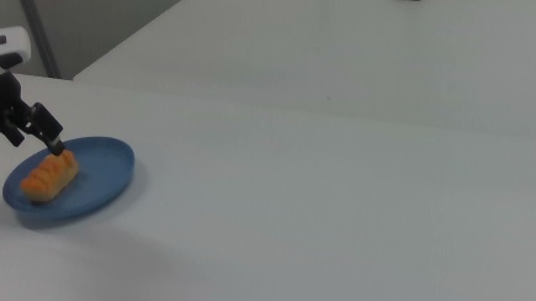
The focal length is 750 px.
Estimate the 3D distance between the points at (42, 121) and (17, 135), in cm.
13.1
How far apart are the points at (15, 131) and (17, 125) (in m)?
0.092
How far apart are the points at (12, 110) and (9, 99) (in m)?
0.022
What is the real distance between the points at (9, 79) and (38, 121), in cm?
7.4
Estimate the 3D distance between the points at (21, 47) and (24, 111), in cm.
10.9
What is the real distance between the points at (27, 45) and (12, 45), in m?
0.020
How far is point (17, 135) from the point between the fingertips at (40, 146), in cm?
4.6
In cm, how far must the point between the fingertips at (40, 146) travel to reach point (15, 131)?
4.9
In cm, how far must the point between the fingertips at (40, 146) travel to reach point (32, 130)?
7.6
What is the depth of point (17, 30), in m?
1.092
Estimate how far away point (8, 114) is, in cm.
113.8
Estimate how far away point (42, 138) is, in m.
1.155
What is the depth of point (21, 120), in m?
1.137
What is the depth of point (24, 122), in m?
1.145
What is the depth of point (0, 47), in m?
1.060
